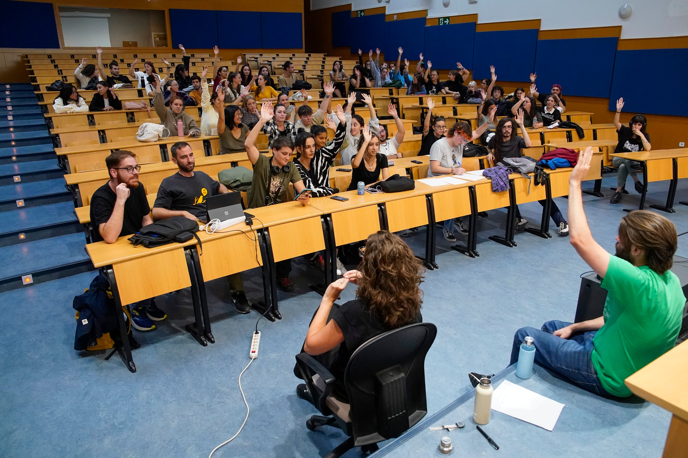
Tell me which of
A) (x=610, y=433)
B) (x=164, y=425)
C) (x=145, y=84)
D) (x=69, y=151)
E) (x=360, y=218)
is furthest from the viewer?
(x=145, y=84)

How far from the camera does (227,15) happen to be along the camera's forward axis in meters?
15.1

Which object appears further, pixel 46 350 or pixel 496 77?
pixel 496 77

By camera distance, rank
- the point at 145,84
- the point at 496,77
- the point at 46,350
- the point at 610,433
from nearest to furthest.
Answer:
the point at 610,433 < the point at 46,350 < the point at 145,84 < the point at 496,77

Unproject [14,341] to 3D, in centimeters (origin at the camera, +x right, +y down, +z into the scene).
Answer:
(-237, 81, 327)

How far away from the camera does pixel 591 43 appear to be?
31.0ft

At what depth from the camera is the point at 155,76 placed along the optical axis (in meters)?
7.35

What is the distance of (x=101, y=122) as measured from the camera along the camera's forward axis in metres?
6.69

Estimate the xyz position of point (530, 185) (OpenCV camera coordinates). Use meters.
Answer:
(2.10, -0.49, 5.12)

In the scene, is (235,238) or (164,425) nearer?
(164,425)

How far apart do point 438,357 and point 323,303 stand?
135 centimetres

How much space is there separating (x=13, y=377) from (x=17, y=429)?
550mm

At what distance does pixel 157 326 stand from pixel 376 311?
2337mm

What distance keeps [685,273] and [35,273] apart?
496 centimetres

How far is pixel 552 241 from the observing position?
518cm

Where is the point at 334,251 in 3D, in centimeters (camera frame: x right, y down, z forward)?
(-8, 20, 390)

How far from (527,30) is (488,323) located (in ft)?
30.9

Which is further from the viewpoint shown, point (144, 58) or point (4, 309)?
point (144, 58)

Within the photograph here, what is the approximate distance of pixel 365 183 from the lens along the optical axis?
15.5 ft

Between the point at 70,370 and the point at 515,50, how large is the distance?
11202mm

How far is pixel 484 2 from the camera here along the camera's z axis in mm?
11477

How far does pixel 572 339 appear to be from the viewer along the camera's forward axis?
2.23m

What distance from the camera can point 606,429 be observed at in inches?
73.0
